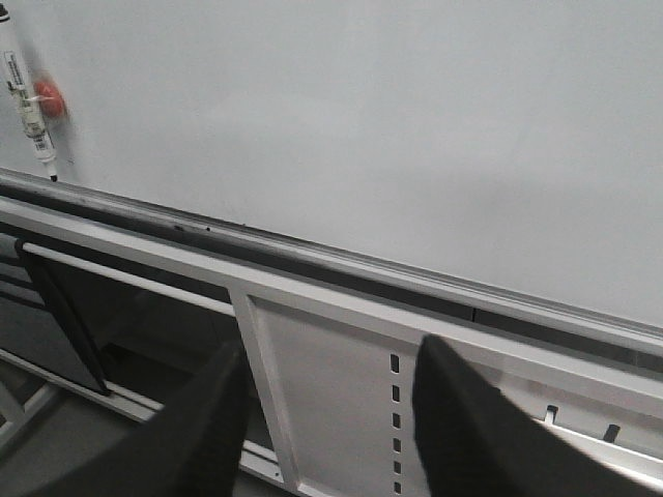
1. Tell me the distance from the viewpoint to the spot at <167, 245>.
45.8 centimetres
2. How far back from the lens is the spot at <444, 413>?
9.1 centimetres
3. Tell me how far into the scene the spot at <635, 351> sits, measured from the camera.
30.8 centimetres
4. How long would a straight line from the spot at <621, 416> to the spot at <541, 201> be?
18.1 centimetres
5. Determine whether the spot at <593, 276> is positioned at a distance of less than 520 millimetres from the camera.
yes
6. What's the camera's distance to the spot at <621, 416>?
34.6 centimetres
